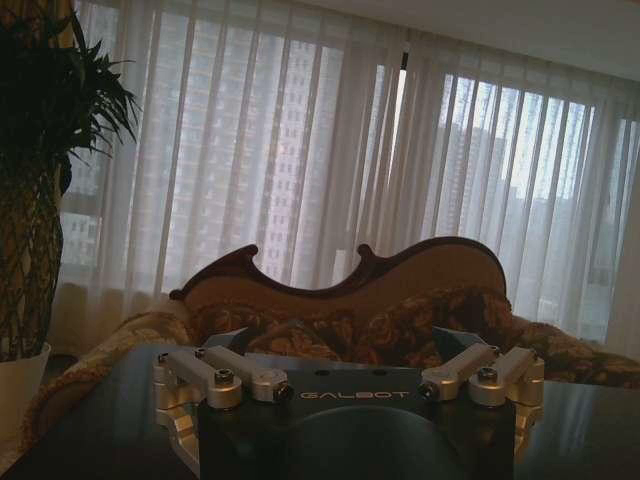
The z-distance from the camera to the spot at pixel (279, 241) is 248cm.
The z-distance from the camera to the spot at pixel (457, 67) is 262cm.
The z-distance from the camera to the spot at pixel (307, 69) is 243cm.
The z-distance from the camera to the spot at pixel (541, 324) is 177cm.
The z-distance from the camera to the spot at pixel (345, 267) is 256cm.
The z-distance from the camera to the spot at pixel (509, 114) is 269cm.
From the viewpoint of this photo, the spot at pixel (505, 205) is 272cm away.
